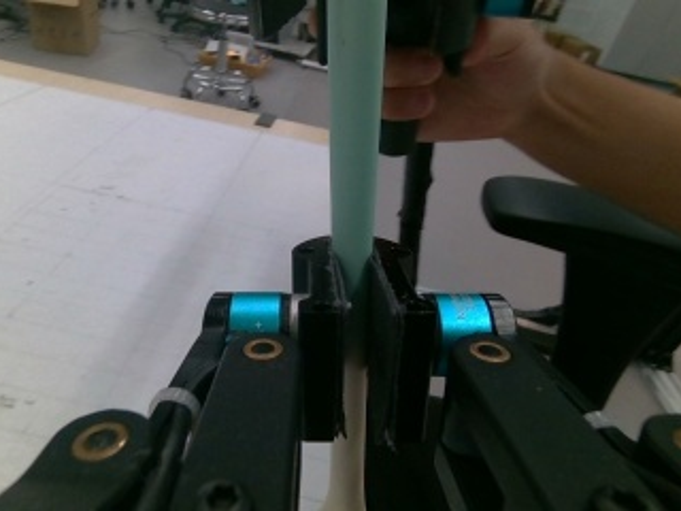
Could you figure out which of the surface at (216, 269) and the surface at (318, 92) is farther away?
Answer: The surface at (318, 92)
Could you figure out which of the surface at (62, 26) and the surface at (648, 218) is farther away?
Answer: The surface at (62, 26)
Could you figure out which of the surface at (126, 222) and the surface at (356, 120) is farther away?
Answer: The surface at (126, 222)
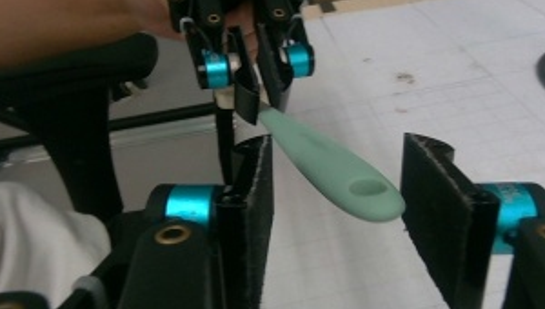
Could you figure out which of the surface at (505, 26) and the surface at (322, 15) is farther away?
Answer: The surface at (322, 15)
Could you figure out which of the surface at (464, 131) and the surface at (202, 100) is farther away?
Answer: The surface at (202, 100)
Could you figure out which of the surface at (435, 100) and the surface at (209, 208) is farther away?
Answer: The surface at (435, 100)
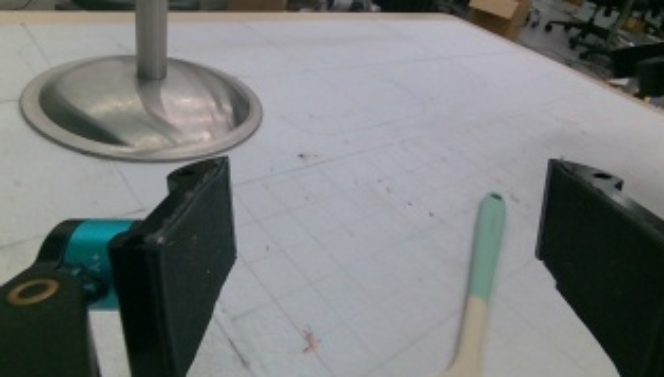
Could you figure out which of the surface at (208, 56) and the surface at (648, 227) is farther away?
Answer: The surface at (208, 56)
Could you figure out which of the surface at (413, 325) and the surface at (658, 3) is farther away?
Answer: The surface at (658, 3)
Could you figure out which of the surface at (75, 134) and the surface at (618, 39) is farther away?
Answer: The surface at (618, 39)
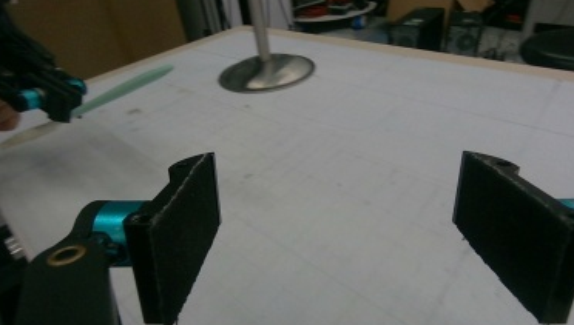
Could you figure out which of the surface at (266, 305) and the surface at (173, 34) is farther away?
Answer: The surface at (173, 34)
Could you figure out which of the surface at (477, 251) and the surface at (147, 94) is farther away?
Answer: The surface at (147, 94)
Could you figure out which of the surface at (68, 171) and the surface at (409, 50) is farther away?
Answer: The surface at (409, 50)
